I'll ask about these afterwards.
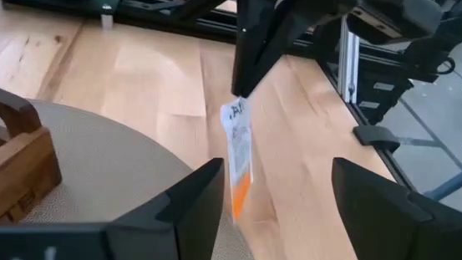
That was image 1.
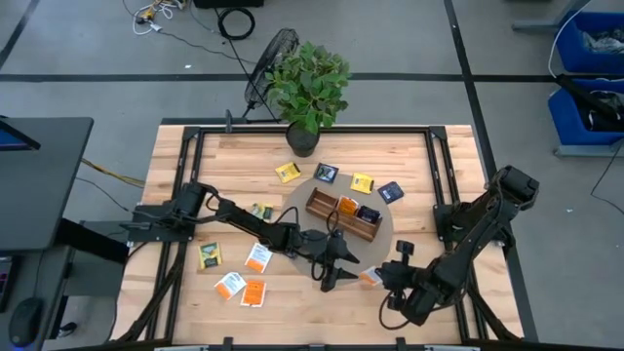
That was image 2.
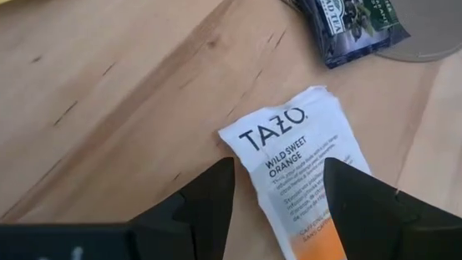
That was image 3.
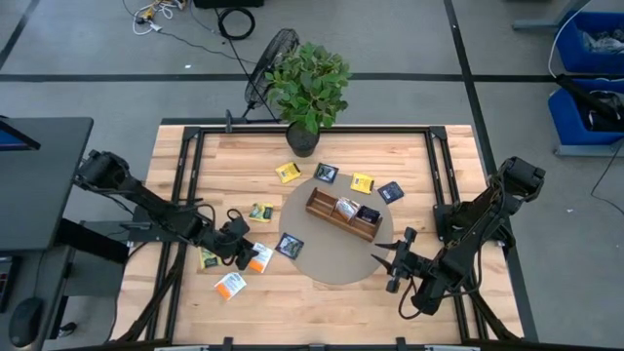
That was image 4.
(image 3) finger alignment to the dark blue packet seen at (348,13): right 0.04 m; up 0.06 m
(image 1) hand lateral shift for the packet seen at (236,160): left 0.02 m
